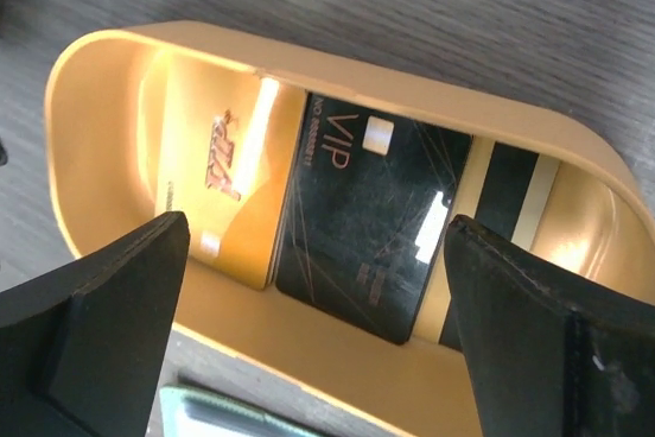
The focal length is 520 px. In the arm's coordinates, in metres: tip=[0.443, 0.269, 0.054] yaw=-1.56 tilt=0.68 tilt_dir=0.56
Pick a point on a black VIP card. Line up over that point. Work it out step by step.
Black VIP card: at (366, 204)
Spot straight below the gripper: (343, 195)
Gap right in the image ~ 0.008 m
Gap up in the image ~ -0.003 m
Image right, in the arm's axes = (cos(yaw), sin(yaw)) = (cos(-1.56), sin(-1.56)) = (0.011, -1.000)
Image up, in the arm's axes = (-sin(yaw), cos(yaw)) = (1.000, 0.011)
Move = gap right * image right + gap up * image up = 0.008 * (0.011, -1.000) + (-0.003) * (1.000, 0.011) = (-0.003, -0.008) m
New position = tip + move = (0.443, 0.269) + (-0.003, -0.008) = (0.440, 0.261) m
Distance to move = sqrt((-0.003)**2 + (-0.008)**2) = 0.009 m
Already lined up (within 0.02 m)? 0.009 < 0.02, so yes
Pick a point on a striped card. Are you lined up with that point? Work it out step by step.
Striped card: at (509, 187)
Spot straight below the gripper: (343, 195)
Gap right in the image ~ 0.052 m
Gap up in the image ~ 0.009 m
Image right, in the arm's axes = (cos(yaw), sin(yaw)) = (cos(-1.56), sin(-1.56)) = (0.011, -1.000)
Image up, in the arm's axes = (-sin(yaw), cos(yaw)) = (1.000, 0.011)
Move = gap right * image right + gap up * image up = 0.052 * (0.011, -1.000) + 0.009 * (1.000, 0.011) = (0.010, -0.052) m
New position = tip + move = (0.443, 0.269) + (0.010, -0.052) = (0.453, 0.217) m
Distance to move = sqrt(0.010**2 + (-0.052)**2) = 0.053 m
Lined up (within 0.02 m)? 0.053 >= 0.02, so no
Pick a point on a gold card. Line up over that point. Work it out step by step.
Gold card: at (217, 169)
Spot straight below the gripper: (343, 195)
Gap right in the image ~ -0.049 m
Gap up in the image ~ 0.004 m
Image right, in the arm's axes = (cos(yaw), sin(yaw)) = (cos(-1.56), sin(-1.56)) = (0.011, -1.000)
Image up, in the arm's axes = (-sin(yaw), cos(yaw)) = (1.000, 0.011)
Move = gap right * image right + gap up * image up = -0.049 * (0.011, -1.000) + 0.004 * (1.000, 0.011) = (0.003, 0.049) m
New position = tip + move = (0.443, 0.269) + (0.003, 0.049) = (0.446, 0.318) m
Distance to move = sqrt(0.003**2 + 0.049**2) = 0.049 m
Already lined up (within 0.02 m)? 0.049 >= 0.02, so no
